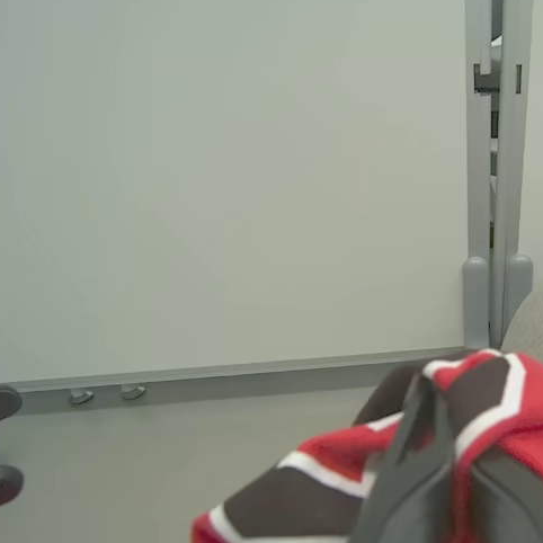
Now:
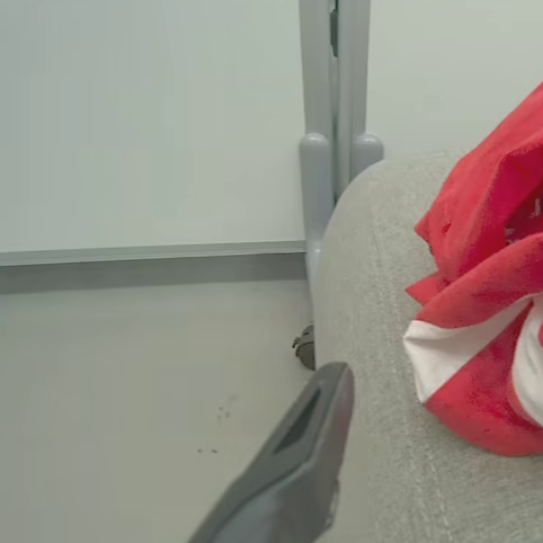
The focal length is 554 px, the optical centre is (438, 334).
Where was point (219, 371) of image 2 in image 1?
hidden
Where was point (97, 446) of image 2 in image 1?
hidden
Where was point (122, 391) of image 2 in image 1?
hidden
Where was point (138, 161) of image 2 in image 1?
[333, 288]
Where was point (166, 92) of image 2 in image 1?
[359, 233]
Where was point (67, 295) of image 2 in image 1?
[266, 400]
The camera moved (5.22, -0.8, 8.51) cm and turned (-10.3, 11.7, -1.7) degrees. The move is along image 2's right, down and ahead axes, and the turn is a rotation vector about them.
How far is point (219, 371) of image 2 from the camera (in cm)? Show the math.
In image 1: hidden, so can't triangulate
Depth by eye ≈ 70.0 cm
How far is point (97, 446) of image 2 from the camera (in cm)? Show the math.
In image 1: hidden, so can't triangulate
Depth by eye ≈ 59.9 cm
